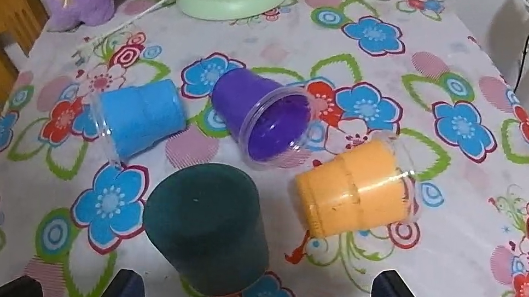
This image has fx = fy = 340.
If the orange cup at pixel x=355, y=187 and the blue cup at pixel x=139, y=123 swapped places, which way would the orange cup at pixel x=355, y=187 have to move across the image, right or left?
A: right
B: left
B
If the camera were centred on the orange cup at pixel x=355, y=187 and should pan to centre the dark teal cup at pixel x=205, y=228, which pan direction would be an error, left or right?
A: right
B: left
A
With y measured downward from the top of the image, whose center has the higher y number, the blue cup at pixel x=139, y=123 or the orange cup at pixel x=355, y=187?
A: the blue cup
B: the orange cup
B
